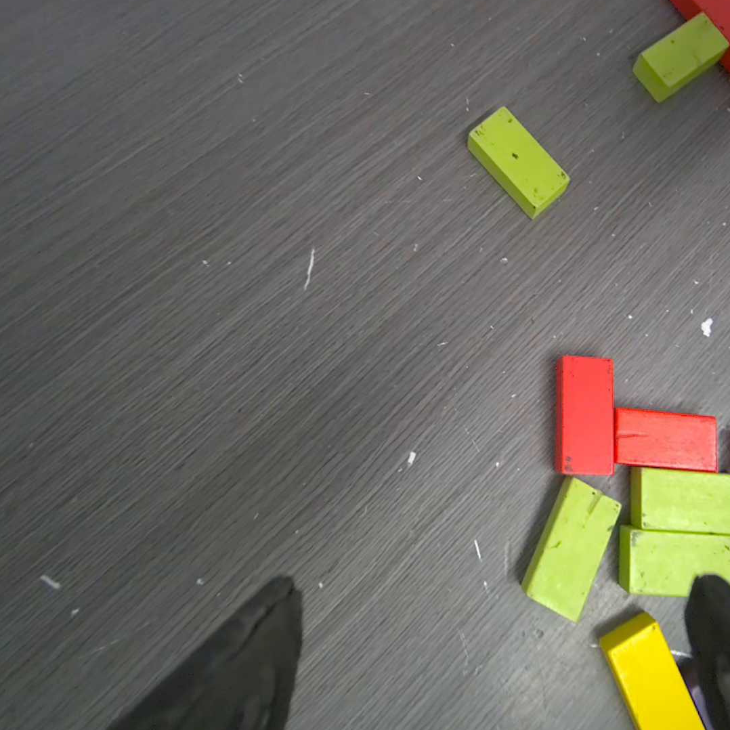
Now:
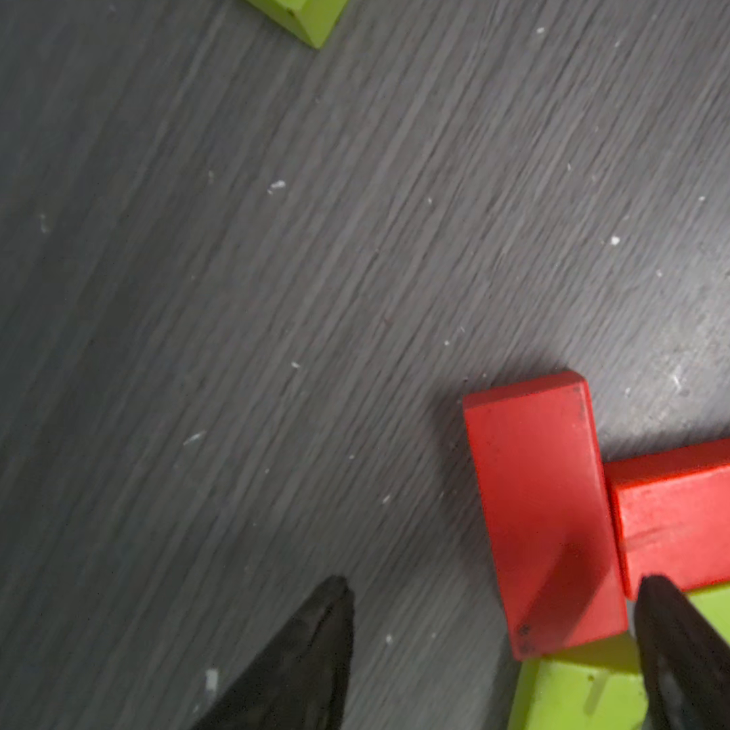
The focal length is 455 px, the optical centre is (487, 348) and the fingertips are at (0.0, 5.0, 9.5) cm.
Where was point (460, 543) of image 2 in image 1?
[540, 427]
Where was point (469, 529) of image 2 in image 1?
[546, 421]
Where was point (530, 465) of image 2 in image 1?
[585, 387]
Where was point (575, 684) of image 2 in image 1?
[586, 494]
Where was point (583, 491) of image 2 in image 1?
[604, 405]
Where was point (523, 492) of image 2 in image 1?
[579, 397]
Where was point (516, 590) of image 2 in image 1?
[569, 439]
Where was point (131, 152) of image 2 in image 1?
[455, 233]
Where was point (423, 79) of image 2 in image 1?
[567, 239]
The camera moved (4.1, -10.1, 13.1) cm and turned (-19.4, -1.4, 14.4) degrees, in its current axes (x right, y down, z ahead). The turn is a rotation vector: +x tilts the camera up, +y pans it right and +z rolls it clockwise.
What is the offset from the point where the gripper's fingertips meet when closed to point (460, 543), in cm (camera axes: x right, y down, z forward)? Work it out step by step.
Same point in image 1: (540, 427)
Lens distortion: small
Without the rotation = (540, 427) rotated by (19.4, 1.4, -14.4) degrees = (550, 256)
Parallax in y = 256 - 543 = -287 px
Pixels from centre = 256 - 348 = -92 px
Depth = (focal length * move down - pixels from centre * move ahead) / parallax = (455 * (-10.1) - (-92) * 13.1) / (-287) = (-4595.5 - (-1205.2)) / (-287) = -3390.3 / (-287) = 11.8 cm
Right of the camera: about -0.7 cm
Down from the camera: about 4.7 cm
Offset = (right, down, depth) - fingertips = (-0.7, 4.7, 11.8) - (0.0, 5.0, 9.5) = (-0.7, -0.3, 2.3) cm
Between the fingers? no
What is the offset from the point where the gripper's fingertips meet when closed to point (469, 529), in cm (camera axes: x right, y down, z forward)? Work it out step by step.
Same point in image 1: (546, 421)
Lens distortion: small
Without the rotation = (546, 421) rotated by (19.4, 1.4, -14.4) degrees = (555, 248)
Parallax in y = 248 - 529 = -281 px
Pixels from centre = 248 - 348 = -100 px
Depth = (focal length * move down - pixels from centre * move ahead) / parallax = (455 * (-10.1) - (-100) * 13.1) / (-281) = (-4595.5 - (-1310)) / (-281) = -3285.5 / (-281) = 11.7 cm
Right of the camera: about -0.5 cm
Down from the camera: about 4.4 cm
Offset = (right, down, depth) - fingertips = (-0.5, 4.4, 11.7) - (0.0, 5.0, 9.5) = (-0.5, -0.6, 2.2) cm
Between the fingers? no
